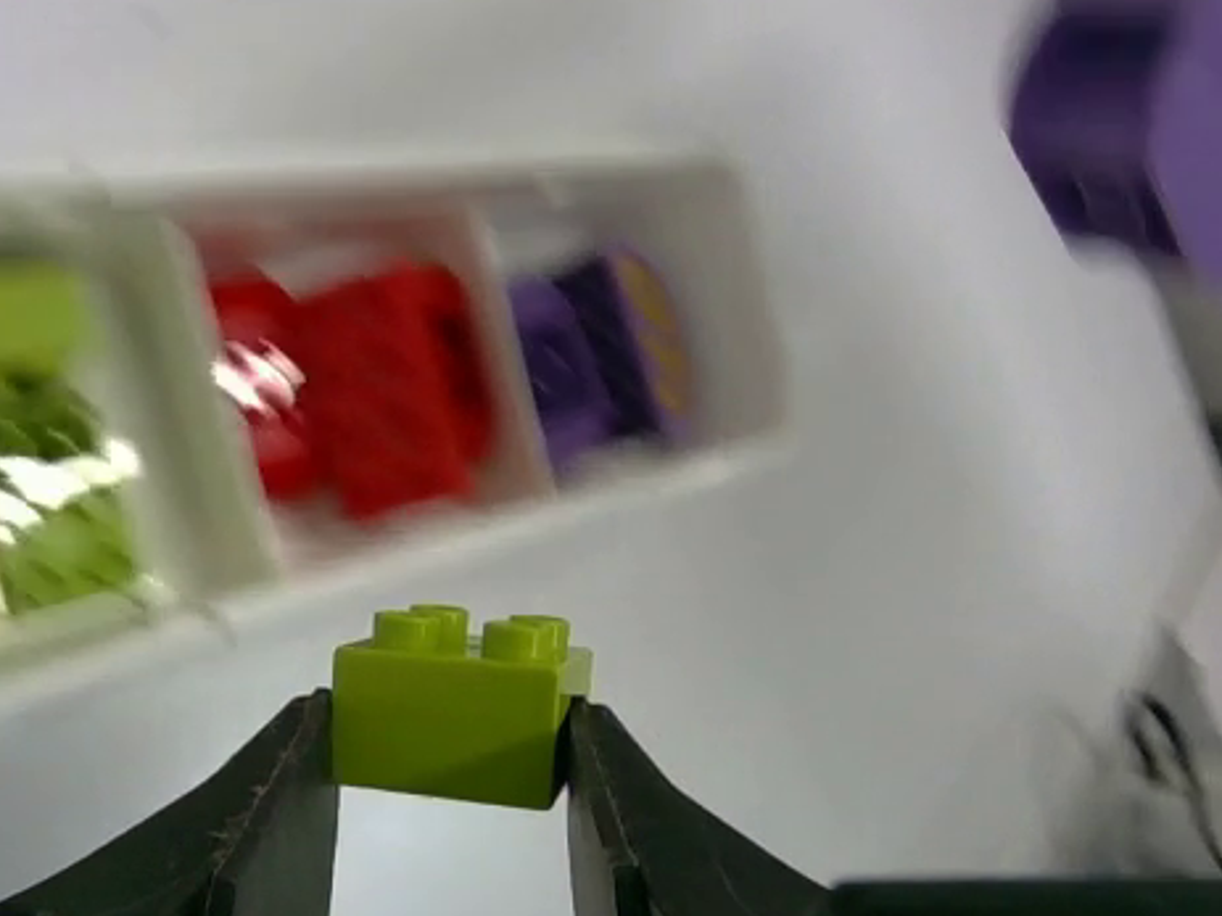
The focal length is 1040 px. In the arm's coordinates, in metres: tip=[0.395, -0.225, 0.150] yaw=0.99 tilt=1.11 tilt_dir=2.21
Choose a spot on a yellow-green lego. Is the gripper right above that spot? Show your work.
Yellow-green lego: pixel (442, 711)
Where the gripper would land: (454, 723)
Offset right in the picture ≈ -0.007 m
Offset up in the picture ≈ 0.002 m
Picture right, in the arm's axes = (cos(yaw), sin(yaw)) = (cos(0.99), sin(0.99)) = (0.549, 0.836)
Picture up, in the arm's axes = (-sin(yaw), cos(yaw)) = (-0.836, 0.549)
Move = offset right × picture right + offset up × picture up = -0.007 × (0.549, 0.836) + 0.002 × (-0.836, 0.549) = (-0.006, -0.005) m
Target = tip + move = (0.395, -0.225) + (-0.006, -0.005) = (0.389, -0.230) m
Distance to move = √((-0.006)² + (-0.005)²) = 0.008 m
Lined up (within 0.02 m)? 0.008 < 0.02, so yes
